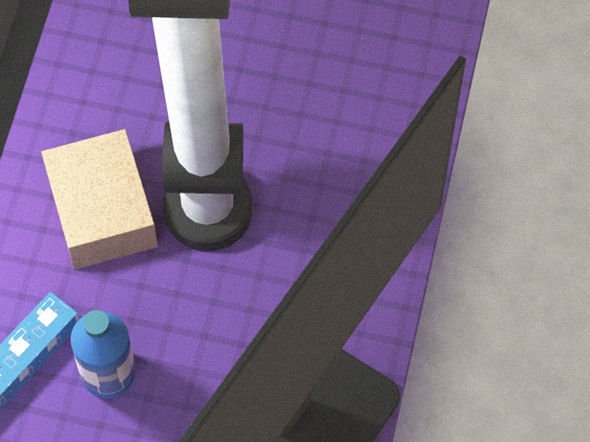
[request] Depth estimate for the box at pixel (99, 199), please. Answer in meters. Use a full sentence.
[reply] The box at pixel (99, 199) is at a depth of 2.44 meters.
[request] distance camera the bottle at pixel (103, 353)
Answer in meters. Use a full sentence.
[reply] The distance between the lens and the bottle at pixel (103, 353) is 2.29 meters.
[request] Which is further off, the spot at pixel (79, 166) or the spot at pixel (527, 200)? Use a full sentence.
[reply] For the spot at pixel (79, 166) versus the spot at pixel (527, 200), the deeper object is the spot at pixel (527, 200).
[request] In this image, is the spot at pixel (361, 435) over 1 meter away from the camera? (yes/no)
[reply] yes
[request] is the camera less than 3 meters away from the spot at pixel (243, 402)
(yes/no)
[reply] yes
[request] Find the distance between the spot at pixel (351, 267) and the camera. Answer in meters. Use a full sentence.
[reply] The spot at pixel (351, 267) is at a depth of 2.12 meters.
